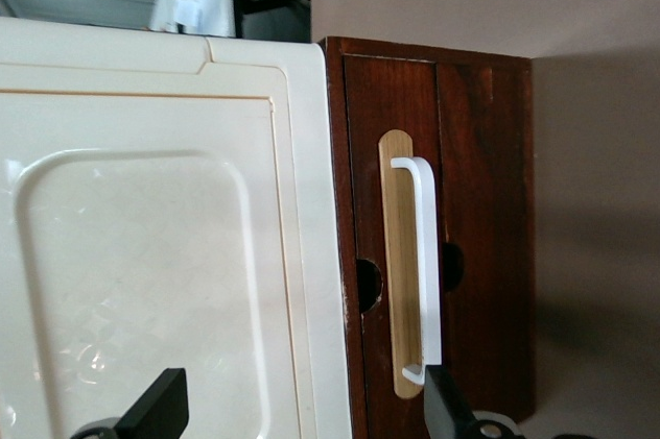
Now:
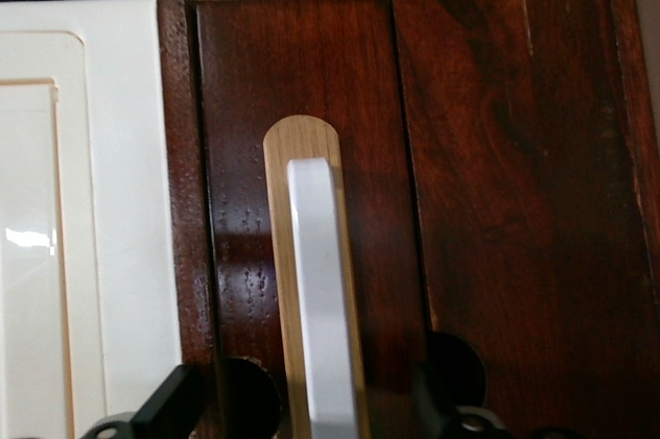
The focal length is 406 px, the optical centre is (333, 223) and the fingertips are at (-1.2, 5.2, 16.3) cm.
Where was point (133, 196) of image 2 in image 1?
[314, 171]
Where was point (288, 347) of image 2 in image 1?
[390, 254]
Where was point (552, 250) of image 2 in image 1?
[493, 203]
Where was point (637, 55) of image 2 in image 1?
[530, 106]
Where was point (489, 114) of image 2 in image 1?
[473, 133]
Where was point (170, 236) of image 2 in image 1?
[334, 194]
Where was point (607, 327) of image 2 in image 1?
[509, 239]
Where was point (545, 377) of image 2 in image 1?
[486, 263]
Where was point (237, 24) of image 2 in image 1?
[365, 72]
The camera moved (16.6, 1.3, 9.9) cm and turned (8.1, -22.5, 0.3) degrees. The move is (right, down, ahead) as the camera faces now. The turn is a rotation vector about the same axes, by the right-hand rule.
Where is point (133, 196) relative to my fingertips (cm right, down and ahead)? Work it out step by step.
In image 1: (314, 171)
Lens distortion: small
With the camera's turn undone = (314, 171) rotated by (-8.1, 22.5, -0.3) degrees = (479, 228)
Shift in x = 479 − 133 = 346 px
Pixels from centre = 479 − 333 = 146 px
Depth = (focal length × move right − pixels from centre × move ahead) ÷ shift = (406 × 16.6 − 146 × 9.9) ÷ 346 = (6739.6 − 1445.4) ÷ 346 = 5294.2 ÷ 346 = 15.3 cm
Right of the camera = (x − centre x) × depth ÷ focal length = (133 − 333) × 15.3 ÷ 406 = -7.5 cm
Down from the camera = (y − centre y) × depth ÷ focal length = (196 − 223) × 15.3 ÷ 406 = -1.0 cm
Offset = (right, down, depth) − fingertips = (-7.5, -1.0, 15.3) − (-1.2, 5.2, 16.3) = (-6.3, -6.2, -1.0) cm
Would the fingertips close on that exact spot? no
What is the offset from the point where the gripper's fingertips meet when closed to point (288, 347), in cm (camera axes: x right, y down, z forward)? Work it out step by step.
In image 1: (390, 254)
Lens distortion: small
With the camera's turn undone = (390, 254) rotated by (-8.1, 22.5, -0.3) degrees = (576, 322)
Shift in x = 576 − 288 = 288 px
Pixels from centre = 576 − 333 = 243 px
Depth = (focal length × move right − pixels from centre × move ahead) ÷ shift = (406 × 16.6 − 243 × 9.9) ÷ 288 = (6739.6 − 2405.7) ÷ 288 = 4333.9 ÷ 288 = 15.0 cm
Right of the camera = (x − centre x) × depth ÷ focal length = (288 − 333) × 15.0 ÷ 406 = -1.7 cm
Down from the camera = (y − centre y) × depth ÷ focal length = (347 − 223) × 15.0 ÷ 406 = 4.6 cm
Offset = (right, down, depth) − fingertips = (-1.7, 4.6, 15.0) − (-1.2, 5.2, 16.3) = (-0.5, -0.6, -1.3) cm
Would the fingertips close on that exact spot? yes
